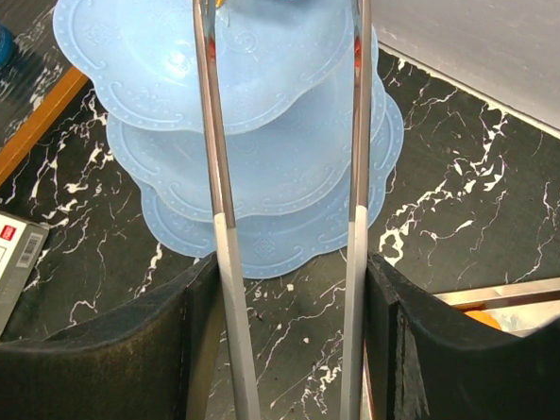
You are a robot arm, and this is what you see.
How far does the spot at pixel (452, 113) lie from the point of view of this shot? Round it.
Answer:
0.39 metres
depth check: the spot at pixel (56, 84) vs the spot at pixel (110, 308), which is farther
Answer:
The spot at pixel (56, 84)
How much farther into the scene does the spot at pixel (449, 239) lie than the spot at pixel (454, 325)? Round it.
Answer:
0.29 metres
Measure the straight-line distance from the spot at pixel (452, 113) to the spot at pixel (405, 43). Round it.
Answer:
0.09 metres
